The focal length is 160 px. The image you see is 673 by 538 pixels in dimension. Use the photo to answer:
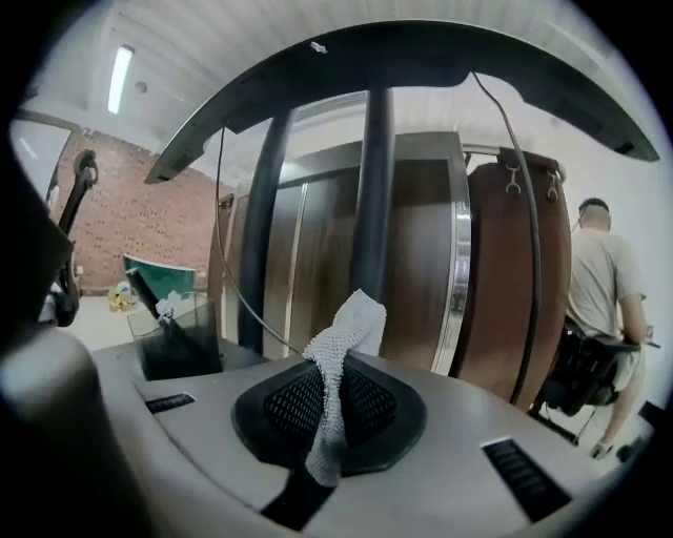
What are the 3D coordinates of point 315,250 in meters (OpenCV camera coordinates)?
(-0.049, -0.041, 0.381)

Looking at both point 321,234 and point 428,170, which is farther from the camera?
point 321,234

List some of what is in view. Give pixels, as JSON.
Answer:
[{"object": "small dark holder", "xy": [174, 346]}]

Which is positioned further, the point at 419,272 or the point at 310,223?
the point at 310,223

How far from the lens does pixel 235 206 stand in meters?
0.58

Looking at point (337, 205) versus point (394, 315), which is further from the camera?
point (337, 205)

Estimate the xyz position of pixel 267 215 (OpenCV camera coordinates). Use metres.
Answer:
(-0.125, -0.094, 0.268)

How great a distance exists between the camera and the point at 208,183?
111.73 inches

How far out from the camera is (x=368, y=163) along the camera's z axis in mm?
198

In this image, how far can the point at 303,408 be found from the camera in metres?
0.07

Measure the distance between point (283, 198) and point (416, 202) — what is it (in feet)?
1.22

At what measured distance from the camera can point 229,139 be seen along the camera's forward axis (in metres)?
2.21

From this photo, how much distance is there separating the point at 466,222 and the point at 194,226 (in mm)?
4252

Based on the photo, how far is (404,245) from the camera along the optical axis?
28.0 cm

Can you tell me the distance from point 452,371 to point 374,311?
27.9cm

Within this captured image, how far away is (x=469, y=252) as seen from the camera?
0.23 metres

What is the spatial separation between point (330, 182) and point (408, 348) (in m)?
0.41

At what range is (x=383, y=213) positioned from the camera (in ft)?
0.63
